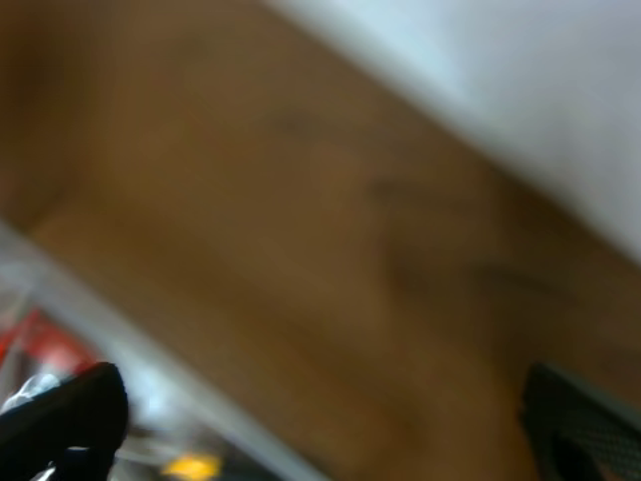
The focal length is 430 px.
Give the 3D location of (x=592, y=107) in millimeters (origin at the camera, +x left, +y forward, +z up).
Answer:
(-177, 281, 87)

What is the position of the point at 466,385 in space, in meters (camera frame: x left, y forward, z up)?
(-0.107, 0.316, -0.106)

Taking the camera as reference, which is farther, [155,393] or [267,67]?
[267,67]

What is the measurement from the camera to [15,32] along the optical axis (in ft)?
1.101

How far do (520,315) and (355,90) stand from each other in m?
0.222

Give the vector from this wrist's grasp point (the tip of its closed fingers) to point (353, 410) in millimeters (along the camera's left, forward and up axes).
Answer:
(-24, 208, -84)

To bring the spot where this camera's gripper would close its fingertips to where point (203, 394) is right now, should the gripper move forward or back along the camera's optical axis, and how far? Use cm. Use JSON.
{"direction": "forward", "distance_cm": 19.7}

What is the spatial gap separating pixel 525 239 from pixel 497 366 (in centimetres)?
10.2

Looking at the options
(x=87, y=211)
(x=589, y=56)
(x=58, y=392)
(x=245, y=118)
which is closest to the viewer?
(x=58, y=392)

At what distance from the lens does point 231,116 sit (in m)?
0.341

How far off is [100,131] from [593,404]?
349 millimetres

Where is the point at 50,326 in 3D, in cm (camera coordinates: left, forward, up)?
(18.3, 29.0, -5.8)

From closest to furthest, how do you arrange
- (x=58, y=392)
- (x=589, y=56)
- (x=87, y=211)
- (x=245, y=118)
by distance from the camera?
1. (x=58, y=392)
2. (x=589, y=56)
3. (x=87, y=211)
4. (x=245, y=118)

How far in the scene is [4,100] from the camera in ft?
1.057

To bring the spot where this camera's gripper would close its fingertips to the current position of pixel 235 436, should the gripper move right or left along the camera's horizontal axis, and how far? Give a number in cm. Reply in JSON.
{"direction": "left", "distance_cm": 5.6}

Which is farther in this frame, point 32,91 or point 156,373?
point 32,91

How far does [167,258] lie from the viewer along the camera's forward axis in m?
0.311

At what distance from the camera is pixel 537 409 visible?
9.0 cm

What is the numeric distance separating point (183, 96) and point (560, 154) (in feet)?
0.954

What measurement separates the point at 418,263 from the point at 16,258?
0.289 metres

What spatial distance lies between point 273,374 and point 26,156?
0.241m

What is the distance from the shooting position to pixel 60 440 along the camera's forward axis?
0.072 metres

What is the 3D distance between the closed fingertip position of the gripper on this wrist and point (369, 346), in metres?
0.226

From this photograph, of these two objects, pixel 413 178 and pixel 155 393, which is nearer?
pixel 155 393

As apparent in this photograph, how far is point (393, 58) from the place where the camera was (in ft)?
1.186

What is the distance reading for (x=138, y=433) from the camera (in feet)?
0.923

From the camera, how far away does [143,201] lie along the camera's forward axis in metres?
0.318
